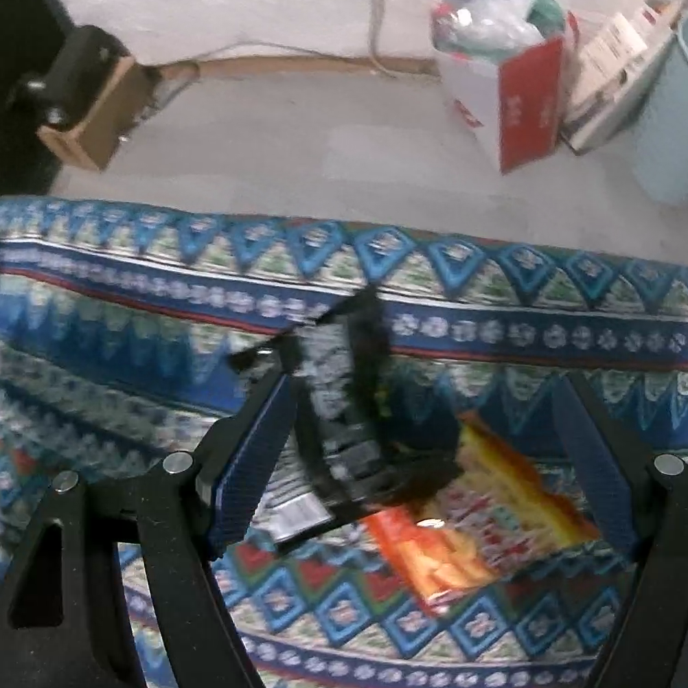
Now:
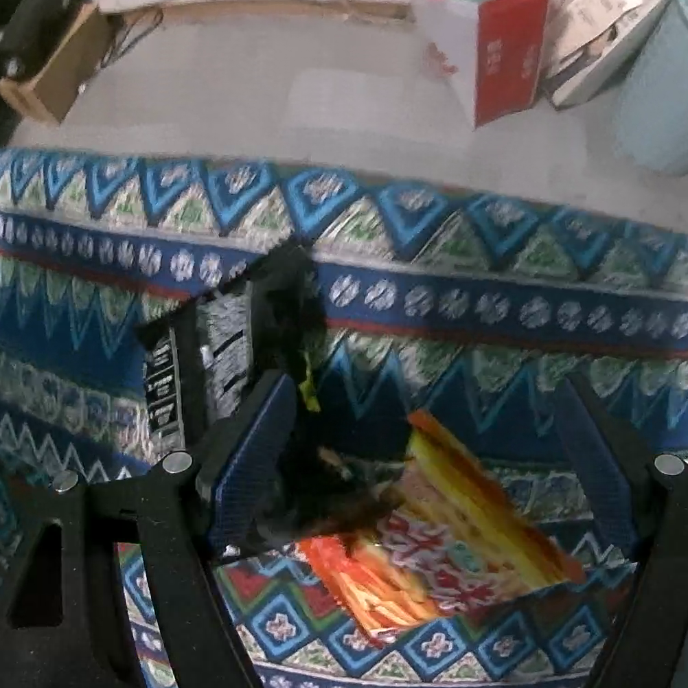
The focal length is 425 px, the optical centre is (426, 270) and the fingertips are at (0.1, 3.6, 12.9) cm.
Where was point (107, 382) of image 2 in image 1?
[197, 403]
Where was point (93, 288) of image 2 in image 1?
[183, 324]
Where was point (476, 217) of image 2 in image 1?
[507, 263]
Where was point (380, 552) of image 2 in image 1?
[440, 518]
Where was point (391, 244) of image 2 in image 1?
[442, 287]
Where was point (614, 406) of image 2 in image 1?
[624, 410]
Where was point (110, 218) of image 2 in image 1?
[202, 266]
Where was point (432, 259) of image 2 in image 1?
[474, 298]
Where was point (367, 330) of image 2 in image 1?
[424, 354]
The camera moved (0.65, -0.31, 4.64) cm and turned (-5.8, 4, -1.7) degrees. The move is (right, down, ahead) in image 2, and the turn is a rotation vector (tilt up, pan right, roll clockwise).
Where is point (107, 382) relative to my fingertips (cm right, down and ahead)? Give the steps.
Same point in image 1: (197, 403)
Lens distortion: too large to triangulate
Depth by eye ≈ 15.1 cm
Right of the camera ≈ -14.8 cm
Down from the camera ≈ 5.2 cm
Offset = (right, down, depth) - fingertips = (-14.8, 5.2, 15.1) - (0.1, 3.6, 12.9) = (-14.9, 1.6, 2.2) cm
Between the fingers? no
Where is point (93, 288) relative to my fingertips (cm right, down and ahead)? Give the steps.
Same point in image 1: (183, 324)
Lens distortion: too large to triangulate
Depth by eye ≈ 15.4 cm
Right of the camera ≈ -15.7 cm
Down from the camera ≈ 0.8 cm
Offset = (right, down, depth) - fingertips = (-15.7, 0.8, 15.4) - (0.1, 3.6, 12.9) = (-15.8, -2.8, 2.5) cm
Between the fingers? no
